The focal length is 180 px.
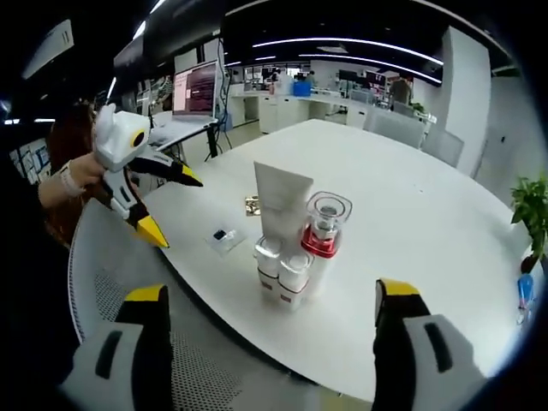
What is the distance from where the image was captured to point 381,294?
0.260ft

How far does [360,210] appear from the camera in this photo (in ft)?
1.26

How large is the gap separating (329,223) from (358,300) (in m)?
0.17

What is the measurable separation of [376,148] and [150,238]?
878mm

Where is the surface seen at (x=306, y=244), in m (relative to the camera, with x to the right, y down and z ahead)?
(0.033, 0.038, 0.167)

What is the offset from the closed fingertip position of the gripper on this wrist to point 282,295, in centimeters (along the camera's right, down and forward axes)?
(0.2, 5.3, 6.8)

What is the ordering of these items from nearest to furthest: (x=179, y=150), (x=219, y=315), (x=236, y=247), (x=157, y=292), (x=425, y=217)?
(x=157, y=292), (x=219, y=315), (x=236, y=247), (x=425, y=217), (x=179, y=150)

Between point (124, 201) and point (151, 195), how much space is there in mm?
360

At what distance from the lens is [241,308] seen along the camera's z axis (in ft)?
0.75

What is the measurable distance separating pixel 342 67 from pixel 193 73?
5529 mm

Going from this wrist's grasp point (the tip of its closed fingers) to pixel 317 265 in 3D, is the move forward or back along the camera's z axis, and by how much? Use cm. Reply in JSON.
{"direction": "forward", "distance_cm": 4.2}

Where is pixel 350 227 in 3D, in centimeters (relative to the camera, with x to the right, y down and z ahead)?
(16.2, 4.6, 34.6)

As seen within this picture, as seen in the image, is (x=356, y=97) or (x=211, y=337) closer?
(x=211, y=337)

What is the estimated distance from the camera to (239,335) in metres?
0.20

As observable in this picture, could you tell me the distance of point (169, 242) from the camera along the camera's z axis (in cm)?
32.5

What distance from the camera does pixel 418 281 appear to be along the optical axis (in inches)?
8.94

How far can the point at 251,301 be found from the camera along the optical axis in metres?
0.24

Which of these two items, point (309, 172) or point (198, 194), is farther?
point (309, 172)

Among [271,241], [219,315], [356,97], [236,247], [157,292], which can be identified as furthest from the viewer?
[356,97]

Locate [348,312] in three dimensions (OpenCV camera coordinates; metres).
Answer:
(0.111, 0.158, 0.212)

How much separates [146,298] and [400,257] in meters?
0.38

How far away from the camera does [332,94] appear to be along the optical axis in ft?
12.43

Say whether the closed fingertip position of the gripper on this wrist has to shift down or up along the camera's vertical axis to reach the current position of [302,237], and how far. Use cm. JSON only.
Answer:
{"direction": "up", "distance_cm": 2.4}

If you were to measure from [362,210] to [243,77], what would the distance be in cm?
563.9

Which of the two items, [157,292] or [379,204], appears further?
[379,204]

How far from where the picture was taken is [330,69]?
4.17 metres

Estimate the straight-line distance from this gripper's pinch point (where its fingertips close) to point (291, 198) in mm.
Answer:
70
